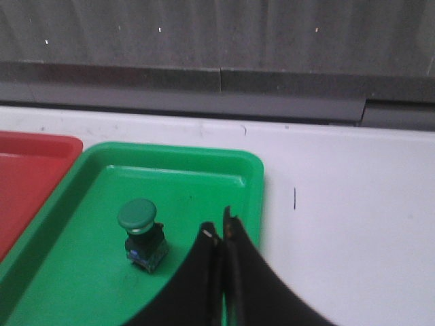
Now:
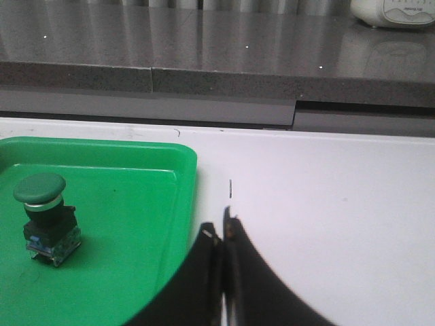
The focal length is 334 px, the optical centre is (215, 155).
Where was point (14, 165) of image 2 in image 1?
[107, 167]
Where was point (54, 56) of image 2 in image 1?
[130, 57]
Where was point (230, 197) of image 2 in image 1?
[295, 208]
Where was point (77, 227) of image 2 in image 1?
[164, 239]
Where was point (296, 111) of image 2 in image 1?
[366, 107]
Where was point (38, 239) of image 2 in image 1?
[136, 253]
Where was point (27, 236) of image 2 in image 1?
[128, 249]
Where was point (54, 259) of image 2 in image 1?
[148, 268]
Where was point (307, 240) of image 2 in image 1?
[367, 259]
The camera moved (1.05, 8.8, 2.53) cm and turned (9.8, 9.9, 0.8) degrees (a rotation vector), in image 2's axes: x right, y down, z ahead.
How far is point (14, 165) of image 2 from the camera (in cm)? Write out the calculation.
Same point in image 1: (107, 167)
Lens distortion: small
Corrected for the turn = (107, 167) rotated by (-9.8, -9.9, -0.8) degrees = (36, 231)
Shift in y = 231 − 165 = 66 px
Pixels from centre = 231 − 155 = 76 px
Depth = (focal length × move down − pixels from centre × move ahead) / shift = (334 × 8.8 − 76 × 2.53) / 66 = (2939.2 − 192.28) / 66 = 2746.92 / 66 = 41.6 cm
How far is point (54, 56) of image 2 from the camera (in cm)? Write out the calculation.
Same point in image 1: (130, 57)
Lens distortion: small
Corrected for the turn = (130, 57) rotated by (-9.8, -9.9, -0.8) degrees = (68, 114)
Shift in y = 114 − 56 = 58 px
Pixels from centre = 114 − 155 = -41 px
Depth = (focal length × move down − pixels from centre × move ahead) / shift = (334 × 8.8 − (-41) × 2.53) / 58 = (2939.2 − (-103.73)) / 58 = 3042.93 / 58 = 52.5 cm
